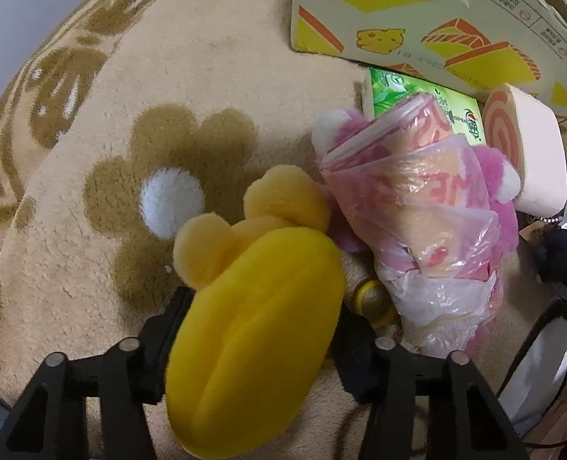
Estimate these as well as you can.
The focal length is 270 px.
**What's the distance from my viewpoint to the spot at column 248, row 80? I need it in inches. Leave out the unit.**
5.5

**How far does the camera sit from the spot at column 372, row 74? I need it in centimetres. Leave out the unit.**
12.3

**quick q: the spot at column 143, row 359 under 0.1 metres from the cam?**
Yes

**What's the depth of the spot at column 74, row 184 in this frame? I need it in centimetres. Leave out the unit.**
12.2

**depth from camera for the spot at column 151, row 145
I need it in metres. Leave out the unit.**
0.129

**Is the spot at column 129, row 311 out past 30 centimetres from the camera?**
No

